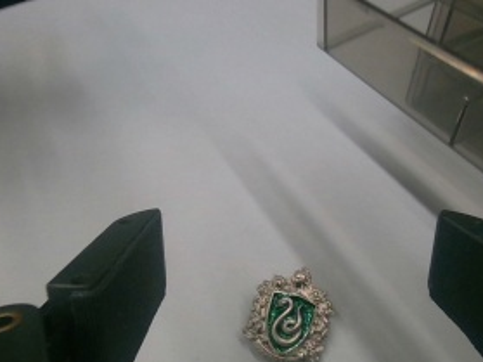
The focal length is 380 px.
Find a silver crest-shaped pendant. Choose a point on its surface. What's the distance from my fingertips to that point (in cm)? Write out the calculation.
Where the fingertips would meet: at (285, 229), depth ≈ 11.2 cm
Silver crest-shaped pendant: at (288, 324), depth ≈ 15.3 cm
Ahead = object depth − fingertip depth = 15.3 − 11.2 = 4.1 cm
Right of the fingertips ≈ 0.4 cm
Down from the fingertips ≈ 4.1 cm
Straight-line distance = √(ahead² + right² + down²) = √(4.1² + 0.4² + 4.1²) = 5.8 cm
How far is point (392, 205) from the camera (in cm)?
19.7
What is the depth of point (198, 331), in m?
0.163
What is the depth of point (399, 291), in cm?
16.8
